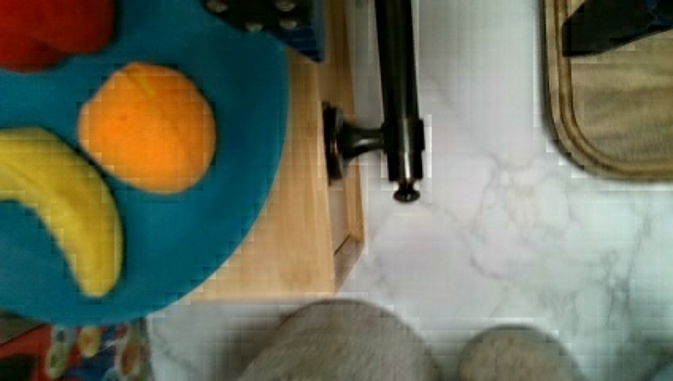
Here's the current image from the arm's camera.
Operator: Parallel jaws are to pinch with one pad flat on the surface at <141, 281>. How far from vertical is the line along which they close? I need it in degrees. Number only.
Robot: 30
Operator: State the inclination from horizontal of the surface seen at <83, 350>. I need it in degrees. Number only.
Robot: 82
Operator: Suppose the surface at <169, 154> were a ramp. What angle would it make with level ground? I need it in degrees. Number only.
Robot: 37
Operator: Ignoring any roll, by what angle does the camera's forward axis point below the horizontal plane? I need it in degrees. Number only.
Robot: 77
